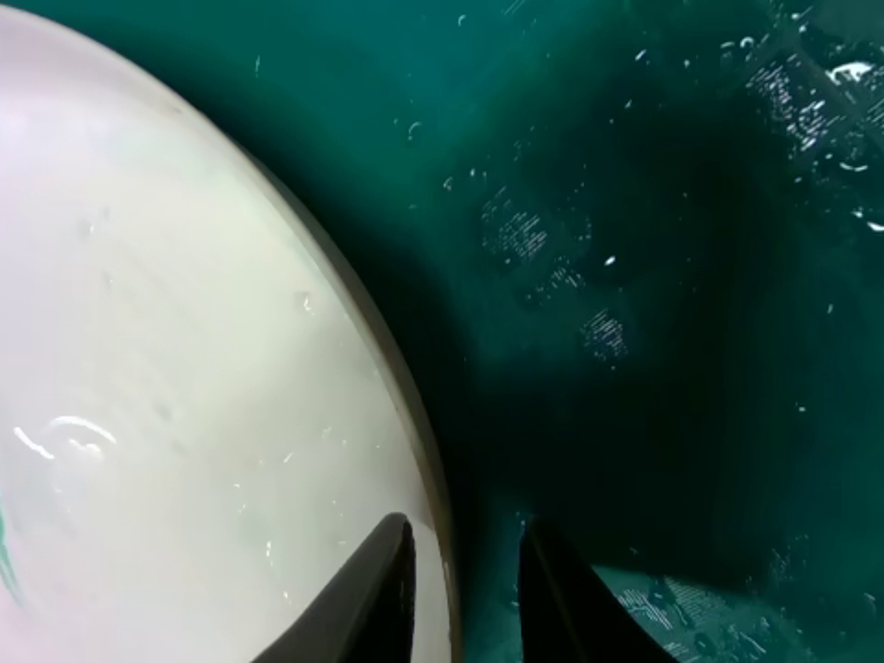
* **depth to the white plate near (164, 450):** 0.120 metres.
* **the white plate lateral offset from the fingertips:** Left 0.060 metres.
